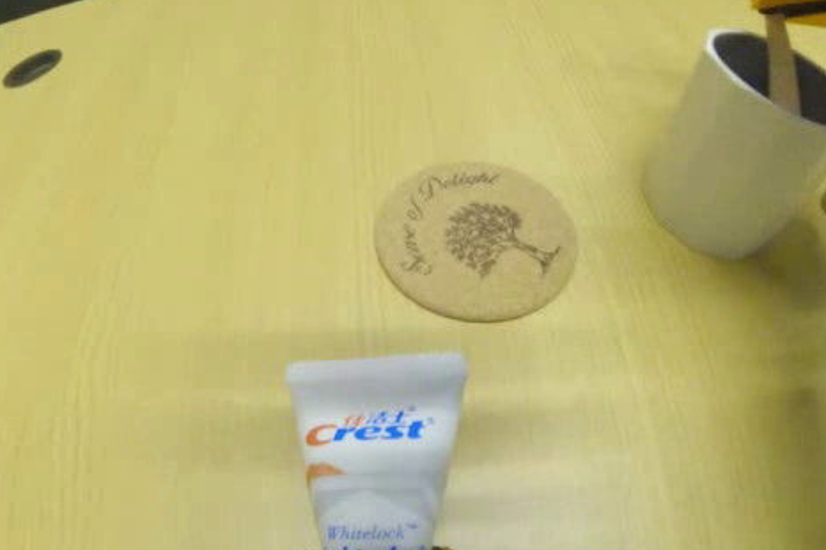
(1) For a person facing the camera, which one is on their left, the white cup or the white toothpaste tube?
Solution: The white cup
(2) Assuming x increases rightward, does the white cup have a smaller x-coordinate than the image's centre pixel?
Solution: No
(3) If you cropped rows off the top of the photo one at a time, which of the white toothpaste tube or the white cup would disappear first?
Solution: The white cup
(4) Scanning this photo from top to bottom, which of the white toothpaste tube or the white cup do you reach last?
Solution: The white toothpaste tube
